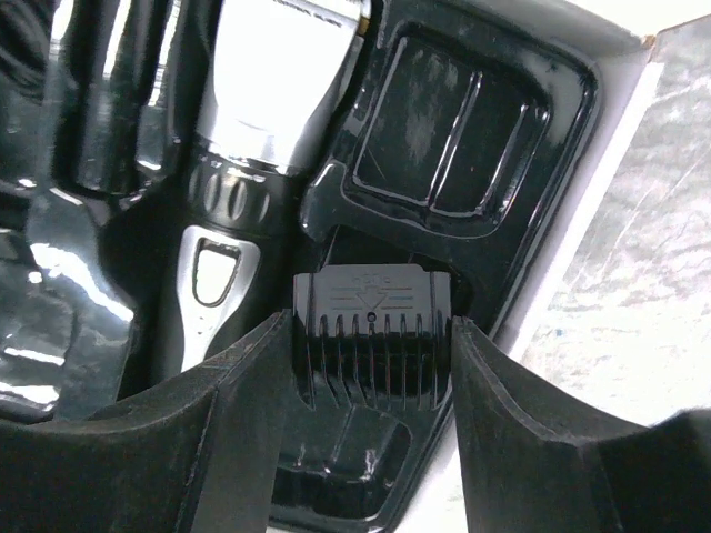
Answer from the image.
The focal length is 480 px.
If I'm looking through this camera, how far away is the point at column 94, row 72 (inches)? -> 5 inches
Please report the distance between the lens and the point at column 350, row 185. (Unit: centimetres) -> 15 centimetres
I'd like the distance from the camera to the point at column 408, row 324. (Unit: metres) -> 0.13 metres
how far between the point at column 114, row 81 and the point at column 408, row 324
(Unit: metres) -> 0.11 metres
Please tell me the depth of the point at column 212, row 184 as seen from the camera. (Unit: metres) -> 0.15 metres
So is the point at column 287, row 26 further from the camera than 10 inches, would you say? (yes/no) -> No
